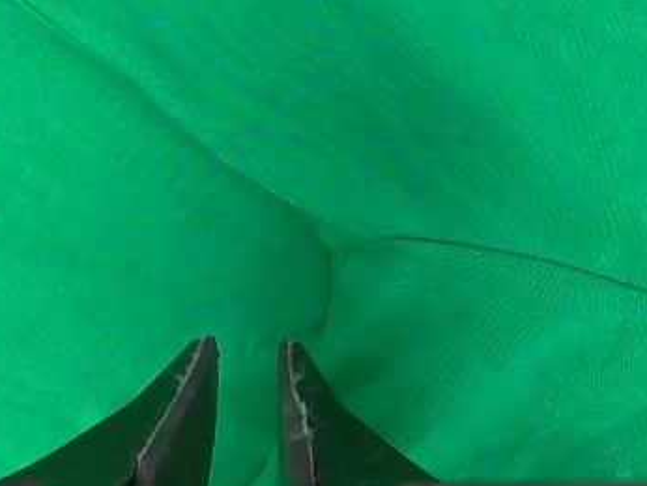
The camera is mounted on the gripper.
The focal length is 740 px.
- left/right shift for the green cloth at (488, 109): right 0.051 meters
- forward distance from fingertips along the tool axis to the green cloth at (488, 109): 0.045 meters
